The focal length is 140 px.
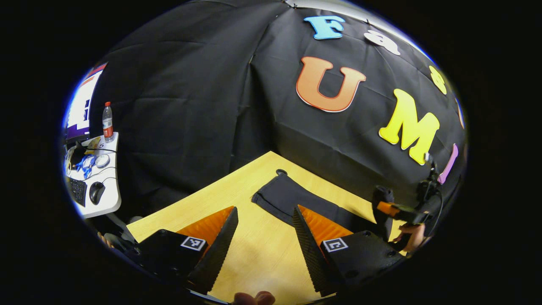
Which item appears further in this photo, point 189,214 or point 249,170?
point 249,170

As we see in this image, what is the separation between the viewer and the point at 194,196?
31.9 centimetres

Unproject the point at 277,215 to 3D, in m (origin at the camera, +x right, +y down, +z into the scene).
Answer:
(0.022, 0.196, 0.353)

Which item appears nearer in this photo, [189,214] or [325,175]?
[189,214]

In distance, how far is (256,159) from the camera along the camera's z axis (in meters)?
0.61

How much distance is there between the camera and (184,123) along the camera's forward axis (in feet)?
1.73

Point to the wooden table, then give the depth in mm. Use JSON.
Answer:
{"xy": [254, 254], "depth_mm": 224}

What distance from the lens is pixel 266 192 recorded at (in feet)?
1.37

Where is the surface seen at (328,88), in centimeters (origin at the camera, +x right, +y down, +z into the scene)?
(26.3, -34.1, 50.1)

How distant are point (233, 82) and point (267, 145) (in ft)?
1.41

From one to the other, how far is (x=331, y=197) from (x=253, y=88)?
0.71 metres

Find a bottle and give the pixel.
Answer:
[107,121]

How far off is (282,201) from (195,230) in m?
0.35

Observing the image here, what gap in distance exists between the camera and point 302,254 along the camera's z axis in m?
0.25

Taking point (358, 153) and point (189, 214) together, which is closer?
point (189, 214)

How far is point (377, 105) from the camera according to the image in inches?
16.09

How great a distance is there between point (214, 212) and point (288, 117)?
54.9 centimetres

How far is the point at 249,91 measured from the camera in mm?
642

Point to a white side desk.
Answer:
[106,203]

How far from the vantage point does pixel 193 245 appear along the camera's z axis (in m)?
0.06
